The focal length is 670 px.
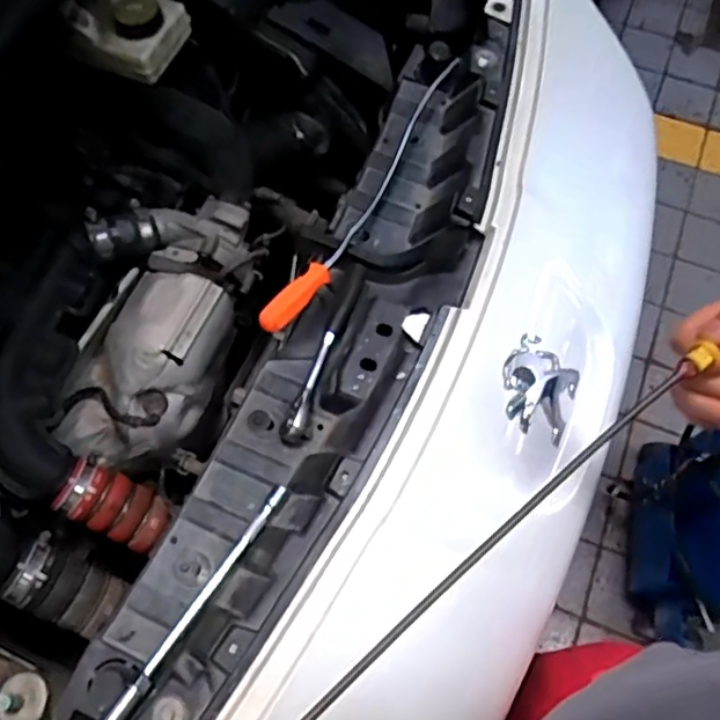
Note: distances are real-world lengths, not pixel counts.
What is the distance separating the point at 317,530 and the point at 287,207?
468 millimetres

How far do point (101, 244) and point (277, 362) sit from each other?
0.861ft

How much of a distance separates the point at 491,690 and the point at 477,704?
0.016 metres

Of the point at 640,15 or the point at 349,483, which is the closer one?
the point at 349,483

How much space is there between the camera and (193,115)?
0.847 meters

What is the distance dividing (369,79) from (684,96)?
1375 millimetres

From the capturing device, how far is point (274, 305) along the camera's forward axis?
64.0cm

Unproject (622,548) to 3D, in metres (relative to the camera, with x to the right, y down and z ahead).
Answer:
(0.542, 0.389, 1.394)

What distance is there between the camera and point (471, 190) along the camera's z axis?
678mm

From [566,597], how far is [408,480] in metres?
0.948

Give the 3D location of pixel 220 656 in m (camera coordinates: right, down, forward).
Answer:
(-0.106, 0.226, 0.514)

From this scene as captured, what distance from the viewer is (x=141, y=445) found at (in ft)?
2.642

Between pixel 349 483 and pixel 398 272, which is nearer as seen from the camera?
pixel 349 483

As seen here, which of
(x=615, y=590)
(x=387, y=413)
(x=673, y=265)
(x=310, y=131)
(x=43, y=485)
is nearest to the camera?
(x=387, y=413)

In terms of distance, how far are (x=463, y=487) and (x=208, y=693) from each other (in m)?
0.262

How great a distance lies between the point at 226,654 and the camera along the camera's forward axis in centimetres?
51.3

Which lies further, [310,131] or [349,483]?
[310,131]

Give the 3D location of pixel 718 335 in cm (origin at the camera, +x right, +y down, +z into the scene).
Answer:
(21.1, -1.5, 39.7)

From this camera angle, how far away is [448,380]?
1.966 ft

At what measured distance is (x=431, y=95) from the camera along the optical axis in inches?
32.54

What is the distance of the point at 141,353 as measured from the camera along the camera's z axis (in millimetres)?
757

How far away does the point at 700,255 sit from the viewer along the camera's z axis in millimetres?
1699

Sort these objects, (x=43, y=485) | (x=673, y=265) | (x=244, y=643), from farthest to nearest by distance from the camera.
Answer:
(x=673, y=265), (x=43, y=485), (x=244, y=643)
